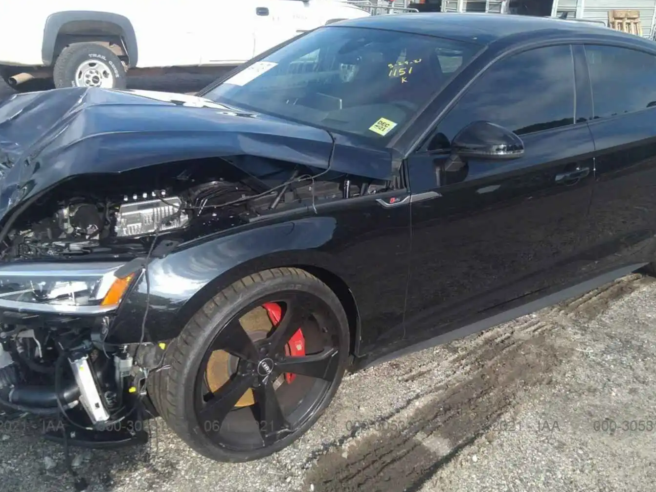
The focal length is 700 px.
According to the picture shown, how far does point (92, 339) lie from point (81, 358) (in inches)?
3.0

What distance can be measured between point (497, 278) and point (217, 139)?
64.1 inches

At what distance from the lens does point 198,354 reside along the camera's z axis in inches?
101

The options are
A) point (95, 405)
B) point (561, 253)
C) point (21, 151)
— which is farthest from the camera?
point (561, 253)

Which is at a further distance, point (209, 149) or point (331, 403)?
point (331, 403)

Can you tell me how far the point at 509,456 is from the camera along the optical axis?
3.02m

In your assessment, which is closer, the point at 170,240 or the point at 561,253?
the point at 170,240

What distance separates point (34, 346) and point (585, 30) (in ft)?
10.6

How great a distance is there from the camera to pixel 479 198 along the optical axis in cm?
326

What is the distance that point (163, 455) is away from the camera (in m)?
2.93

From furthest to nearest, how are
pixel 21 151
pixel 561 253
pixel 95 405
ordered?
pixel 561 253 > pixel 21 151 > pixel 95 405

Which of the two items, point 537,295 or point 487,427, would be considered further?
point 537,295

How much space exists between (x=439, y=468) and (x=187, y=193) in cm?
154

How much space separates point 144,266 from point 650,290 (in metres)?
3.61

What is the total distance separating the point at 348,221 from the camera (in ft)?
9.37

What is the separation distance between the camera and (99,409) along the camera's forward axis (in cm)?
249

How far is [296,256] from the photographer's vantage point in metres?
2.70

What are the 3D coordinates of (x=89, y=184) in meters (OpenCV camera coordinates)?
(-0.92, -0.24, 2.72)

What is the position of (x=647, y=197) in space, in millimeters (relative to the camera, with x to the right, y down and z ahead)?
(1893, -290, 4143)

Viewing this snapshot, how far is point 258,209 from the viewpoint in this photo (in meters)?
2.74

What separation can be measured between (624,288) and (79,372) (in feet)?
12.0

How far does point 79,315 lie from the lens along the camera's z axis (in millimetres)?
2369

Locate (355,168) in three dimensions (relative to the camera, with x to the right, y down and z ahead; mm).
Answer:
(113, -318, 2894)
